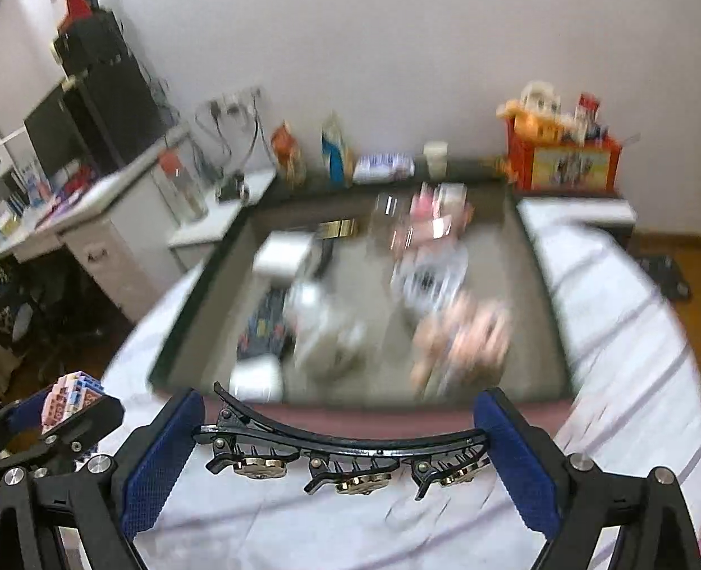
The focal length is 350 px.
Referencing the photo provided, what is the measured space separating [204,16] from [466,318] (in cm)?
124.4

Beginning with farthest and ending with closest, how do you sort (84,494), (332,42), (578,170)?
(332,42) → (578,170) → (84,494)

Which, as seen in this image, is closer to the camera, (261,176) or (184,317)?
(184,317)

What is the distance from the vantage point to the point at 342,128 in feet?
3.608

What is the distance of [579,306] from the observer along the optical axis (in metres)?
0.242

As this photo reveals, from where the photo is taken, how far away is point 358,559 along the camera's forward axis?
0.158m

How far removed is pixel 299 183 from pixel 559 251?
1.013 m

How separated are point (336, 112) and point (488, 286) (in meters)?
0.986

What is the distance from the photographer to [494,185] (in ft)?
1.040

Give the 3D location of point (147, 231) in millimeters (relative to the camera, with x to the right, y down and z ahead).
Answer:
(-656, -179, 979)

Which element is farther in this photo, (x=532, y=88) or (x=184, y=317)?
(x=532, y=88)

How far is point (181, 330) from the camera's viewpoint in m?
0.262

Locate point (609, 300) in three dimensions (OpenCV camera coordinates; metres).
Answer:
(0.223, 0.011, 0.237)

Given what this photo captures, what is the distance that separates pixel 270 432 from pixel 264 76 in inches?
46.97

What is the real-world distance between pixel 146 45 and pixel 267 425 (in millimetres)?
1432

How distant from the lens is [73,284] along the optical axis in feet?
4.309

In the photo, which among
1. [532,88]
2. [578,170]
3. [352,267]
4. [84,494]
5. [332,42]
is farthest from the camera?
[332,42]

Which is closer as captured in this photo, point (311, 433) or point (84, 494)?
point (84, 494)

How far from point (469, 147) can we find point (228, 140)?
2.857ft

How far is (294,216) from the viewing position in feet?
1.258

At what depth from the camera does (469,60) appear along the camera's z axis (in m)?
0.855

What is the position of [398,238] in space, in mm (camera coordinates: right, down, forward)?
(40, -39, 287)

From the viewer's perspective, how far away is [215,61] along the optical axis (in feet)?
3.127
